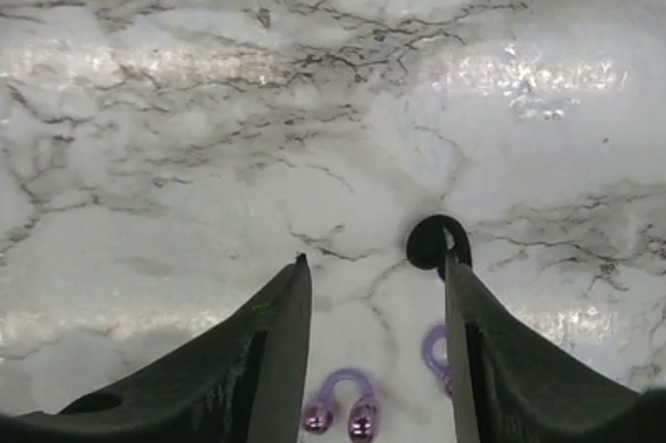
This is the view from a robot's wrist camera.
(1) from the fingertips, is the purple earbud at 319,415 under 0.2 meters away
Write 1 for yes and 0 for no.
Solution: 1
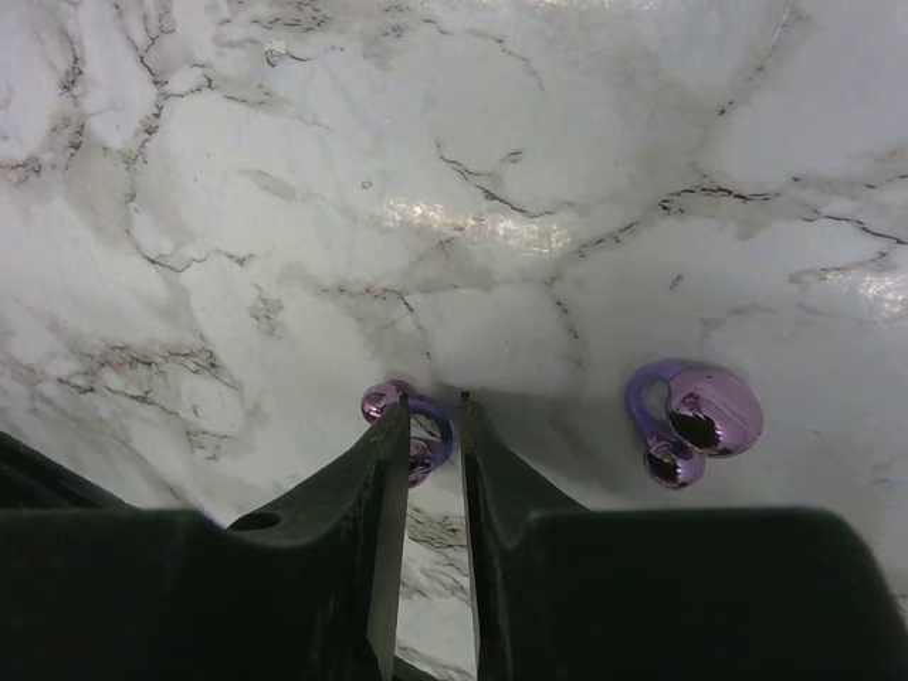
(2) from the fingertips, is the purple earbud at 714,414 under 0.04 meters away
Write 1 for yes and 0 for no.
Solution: 0
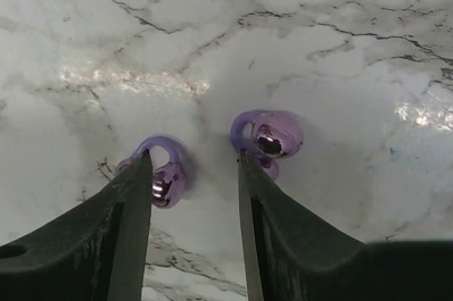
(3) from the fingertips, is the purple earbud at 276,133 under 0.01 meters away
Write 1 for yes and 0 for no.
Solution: 0
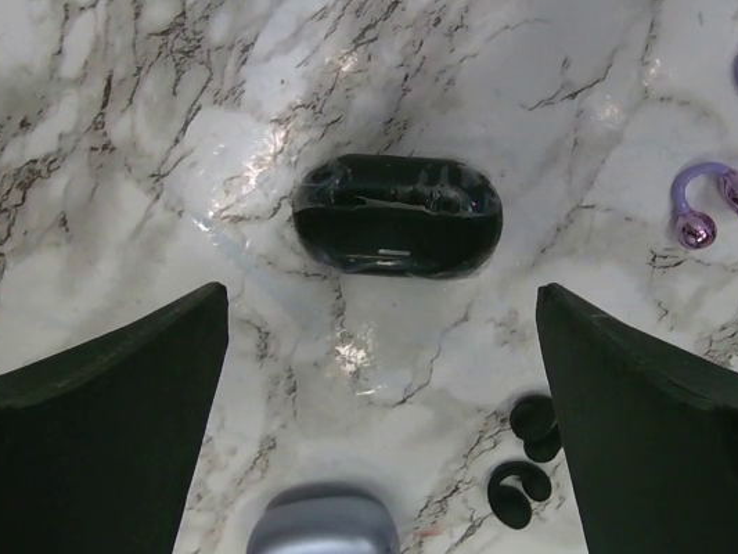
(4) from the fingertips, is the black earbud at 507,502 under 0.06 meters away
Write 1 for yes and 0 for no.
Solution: 0
